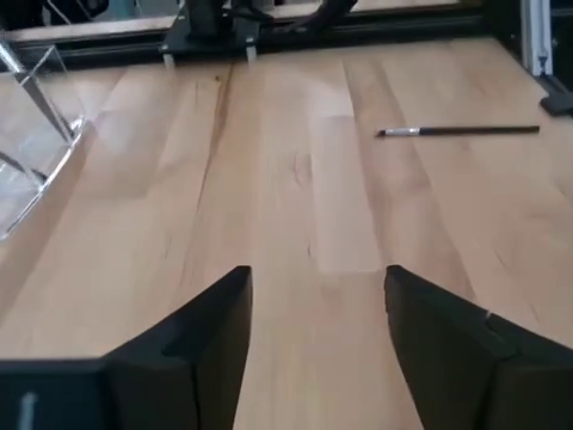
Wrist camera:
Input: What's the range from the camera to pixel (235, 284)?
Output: 9.1 centimetres
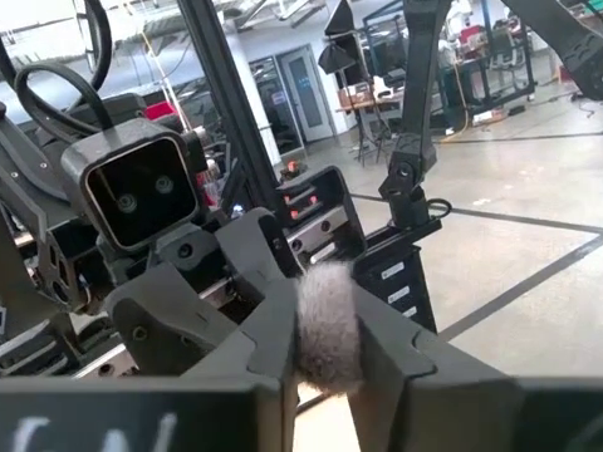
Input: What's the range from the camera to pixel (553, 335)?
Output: 153.8 centimetres
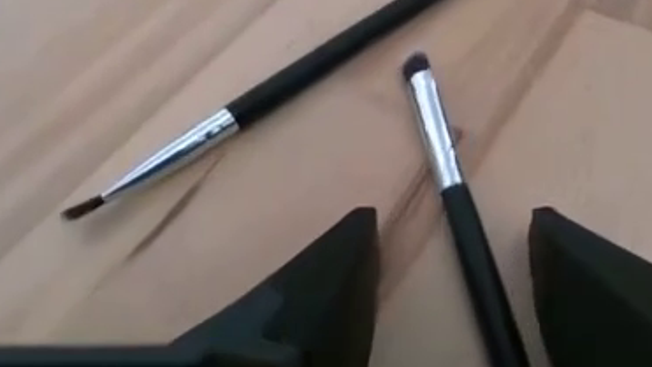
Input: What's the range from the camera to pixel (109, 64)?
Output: 14.8 centimetres
